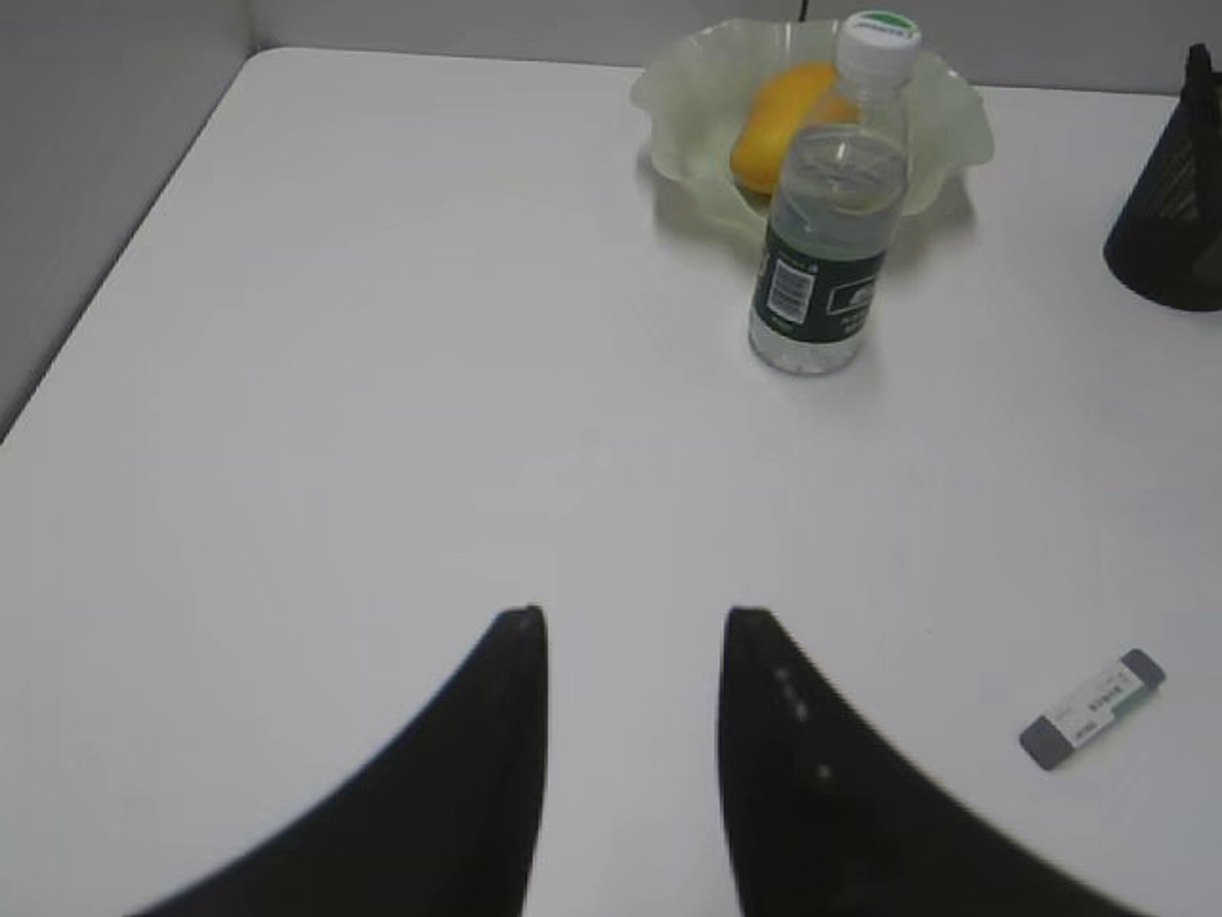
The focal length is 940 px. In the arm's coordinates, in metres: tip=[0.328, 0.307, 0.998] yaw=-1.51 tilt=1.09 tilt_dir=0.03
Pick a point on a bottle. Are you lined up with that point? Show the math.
Bottle: pixel (837, 199)
Spot straight below the gripper: below the image
Gap right in the image ≈ 0.102 m
Gap up in the image ≈ 0.292 m
Image right, in the arm's axes = (cos(yaw), sin(yaw)) = (cos(-1.51), sin(-1.51)) = (0.061, -0.998)
Image up, in the arm's axes = (-sin(yaw), cos(yaw)) = (0.998, 0.061)
Move = gap right * image right + gap up * image up = 0.102 * (0.061, -0.998) + 0.292 * (0.998, 0.061) = (0.298, -0.084) m
Target = tip + move = (0.328, 0.307) + (0.298, -0.084) = (0.626, 0.223) m
Length of the move = sqrt(0.298^2 + (-0.084)^2) = 0.310 m
Lined up (within 0.02 m)? 0.310 >= 0.02, so no
